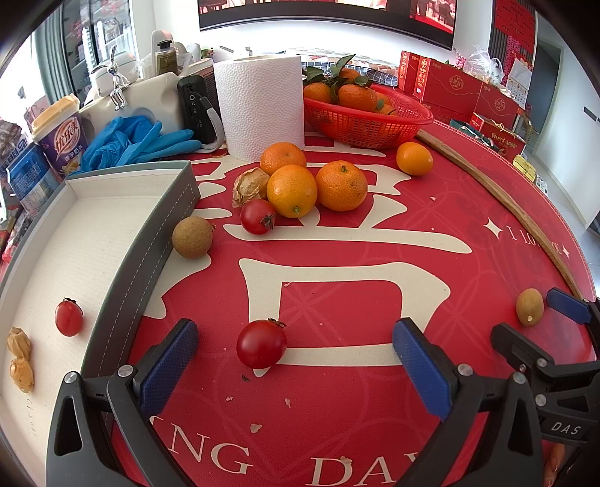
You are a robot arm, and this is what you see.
Distance between pixel (x=255, y=325) and pixel (x=168, y=409) please
Measure in cm.
~6.8 cm.
Distance between pixel (x=444, y=182) and pixel (x=442, y=129) please
Measure in cm.
~20.2 cm.
Distance between pixel (x=262, y=160) and pixel (x=327, y=230) please
Measure in cm.
~7.3 cm.
Is pixel (x=255, y=325) nearer than 6 cm to the camera or not? Answer yes or no.
No.
